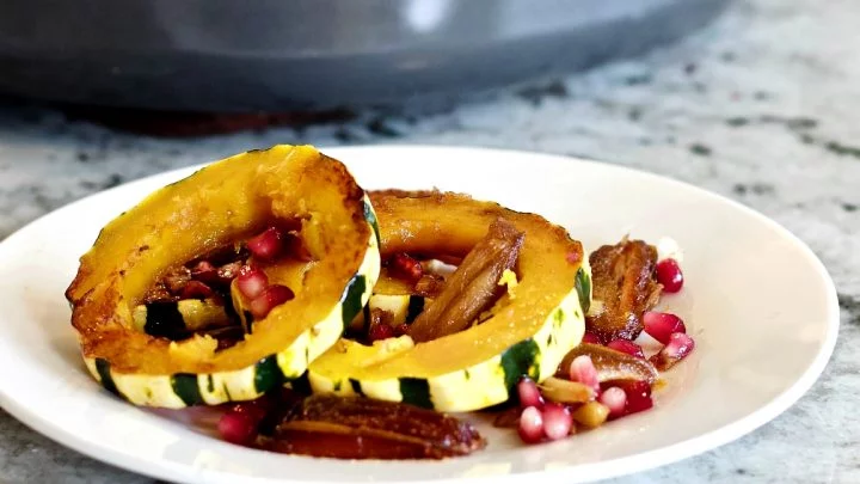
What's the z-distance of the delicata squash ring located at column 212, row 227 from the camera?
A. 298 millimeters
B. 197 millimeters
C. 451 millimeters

C

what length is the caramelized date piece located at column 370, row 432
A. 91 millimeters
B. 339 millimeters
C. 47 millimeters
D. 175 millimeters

C

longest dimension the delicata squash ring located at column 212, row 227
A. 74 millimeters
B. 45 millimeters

A

